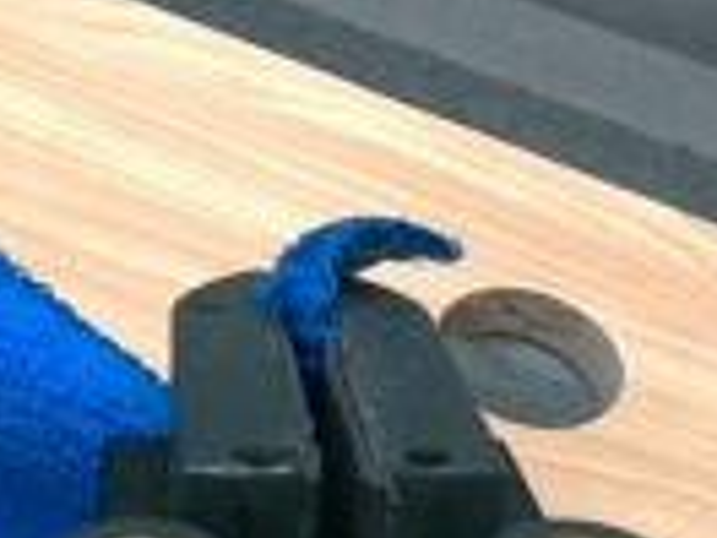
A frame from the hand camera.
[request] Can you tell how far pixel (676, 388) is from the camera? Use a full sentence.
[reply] From the lens, pixel (676, 388) is about 321 mm away.
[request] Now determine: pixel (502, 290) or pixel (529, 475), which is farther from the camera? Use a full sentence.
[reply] Comparing how far pixel (502, 290) and pixel (529, 475) are from the camera, the farther is pixel (502, 290).
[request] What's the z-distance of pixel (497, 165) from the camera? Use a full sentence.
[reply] In camera coordinates, pixel (497, 165) has a depth of 378 mm.
